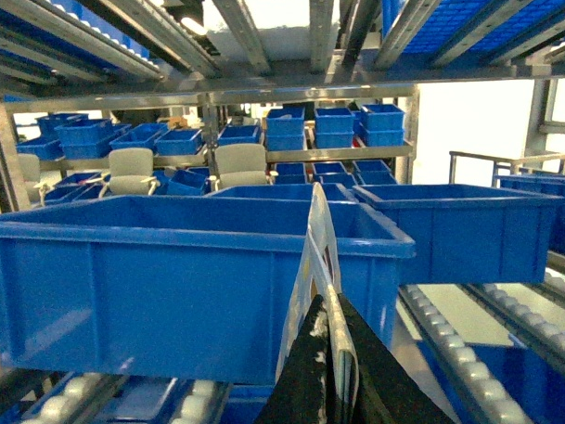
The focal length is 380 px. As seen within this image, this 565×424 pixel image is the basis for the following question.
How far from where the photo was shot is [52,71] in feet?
3.36

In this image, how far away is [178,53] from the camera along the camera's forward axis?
33.31 inches

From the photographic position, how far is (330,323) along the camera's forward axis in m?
0.08

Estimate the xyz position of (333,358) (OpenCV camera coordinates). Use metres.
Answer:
(0.010, 0.030, 0.075)

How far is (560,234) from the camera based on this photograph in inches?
33.63

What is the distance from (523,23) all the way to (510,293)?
0.55 metres

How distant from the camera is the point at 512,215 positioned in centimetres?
70.5

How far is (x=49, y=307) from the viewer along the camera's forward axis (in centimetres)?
40.5

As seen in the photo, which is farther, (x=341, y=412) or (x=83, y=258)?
(x=83, y=258)

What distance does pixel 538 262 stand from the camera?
28.60 inches

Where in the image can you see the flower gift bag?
[315,248]

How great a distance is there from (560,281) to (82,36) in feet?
3.42

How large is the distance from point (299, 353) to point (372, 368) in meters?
0.01

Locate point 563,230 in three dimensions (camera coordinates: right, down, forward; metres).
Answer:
(0.657, 0.043, 0.846)

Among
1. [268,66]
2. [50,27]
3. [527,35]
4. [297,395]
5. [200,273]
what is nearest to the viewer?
[297,395]

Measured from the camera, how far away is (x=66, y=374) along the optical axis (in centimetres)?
47.4

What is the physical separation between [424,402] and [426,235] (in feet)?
2.31

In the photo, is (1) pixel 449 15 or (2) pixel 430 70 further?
(2) pixel 430 70
